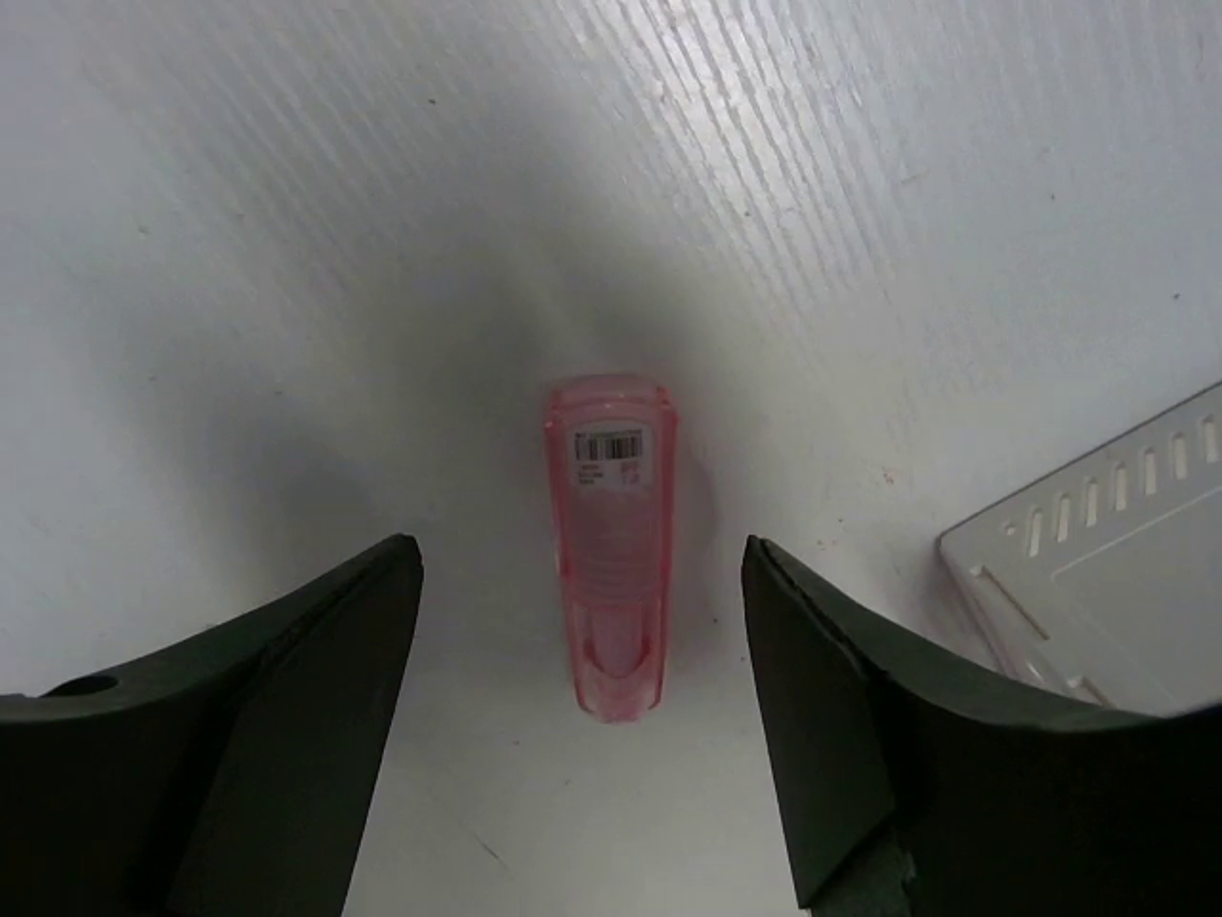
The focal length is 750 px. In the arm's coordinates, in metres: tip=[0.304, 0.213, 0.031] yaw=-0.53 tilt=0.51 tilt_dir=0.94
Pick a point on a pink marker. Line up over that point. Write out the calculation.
Pink marker: at (608, 428)
Where the gripper would land: (579, 537)
Offset right in the picture ≈ 0.006 m
Offset up in the picture ≈ 0.024 m
Picture right, in the arm's axes = (cos(yaw), sin(yaw)) = (cos(-0.53), sin(-0.53)) = (0.863, -0.506)
Picture up, in the arm's axes = (-sin(yaw), cos(yaw)) = (0.506, 0.863)
Move = offset right × picture right + offset up × picture up = 0.006 × (0.863, -0.506) + 0.024 × (0.506, 0.863) = (0.017, 0.018) m
Target = tip + move = (0.304, 0.213) + (0.017, 0.018) = (0.321, 0.231) m
Distance to move = √(0.017² + 0.018²) = 0.025 m
Already lined up (within 0.02 m)? 0.025 ≥ 0.02, so no
